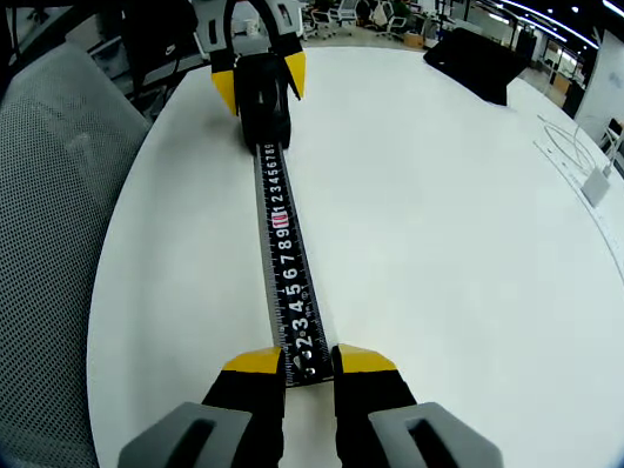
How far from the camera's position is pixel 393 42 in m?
3.08

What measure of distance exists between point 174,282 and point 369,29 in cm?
517.7

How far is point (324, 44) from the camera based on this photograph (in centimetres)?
281.6

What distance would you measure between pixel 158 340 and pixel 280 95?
0.21 meters

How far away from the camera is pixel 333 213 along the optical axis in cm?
18.1

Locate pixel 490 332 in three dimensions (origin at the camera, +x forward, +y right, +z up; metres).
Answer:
(0.124, 0.118, -0.065)

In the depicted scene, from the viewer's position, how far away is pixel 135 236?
17.2 centimetres

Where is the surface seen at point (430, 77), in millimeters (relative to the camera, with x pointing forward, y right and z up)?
(379, 237, 307)

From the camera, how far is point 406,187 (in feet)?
0.64

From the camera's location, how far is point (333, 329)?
0.13m

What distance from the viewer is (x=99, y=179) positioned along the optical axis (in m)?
0.20

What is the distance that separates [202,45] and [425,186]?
0.24 m

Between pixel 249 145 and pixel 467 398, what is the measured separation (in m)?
0.26

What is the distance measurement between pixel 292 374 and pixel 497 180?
0.26 meters

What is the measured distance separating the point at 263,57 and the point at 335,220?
0.16 metres

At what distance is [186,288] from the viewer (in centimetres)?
14.7

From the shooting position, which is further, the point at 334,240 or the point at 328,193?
the point at 328,193

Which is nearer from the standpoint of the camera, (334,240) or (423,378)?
(423,378)

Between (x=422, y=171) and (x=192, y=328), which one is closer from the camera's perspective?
(x=192, y=328)

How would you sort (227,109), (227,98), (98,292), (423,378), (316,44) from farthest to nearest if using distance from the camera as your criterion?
(316,44) > (227,109) > (227,98) > (98,292) > (423,378)

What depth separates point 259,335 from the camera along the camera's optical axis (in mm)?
131

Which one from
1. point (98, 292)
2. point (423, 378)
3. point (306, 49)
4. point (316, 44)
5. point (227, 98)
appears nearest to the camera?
point (423, 378)

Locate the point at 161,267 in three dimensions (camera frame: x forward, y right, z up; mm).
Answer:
(156, -108, -25)
